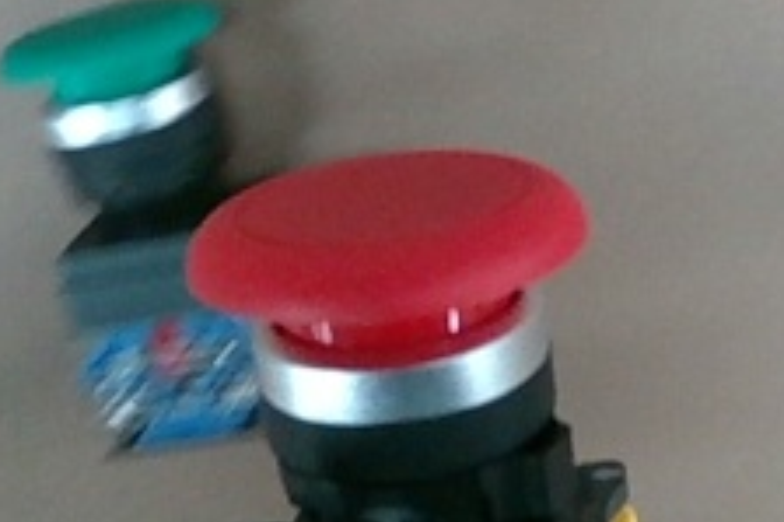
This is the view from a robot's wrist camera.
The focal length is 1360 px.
Q1. Moving a pointer rightward across the image, is the green button at (131, 47) reached after the red button at (390, 261)?
A1. no

Q2. If you moved straight from the lens to each object at the same pace, which trip, to the green button at (131, 47) or the red button at (390, 261), would be slower?
A2. the green button

Q3. Would a robot be mistaken if it reported that the red button at (390, 261) appears right of the green button at (131, 47) in the camera image?
A3. no

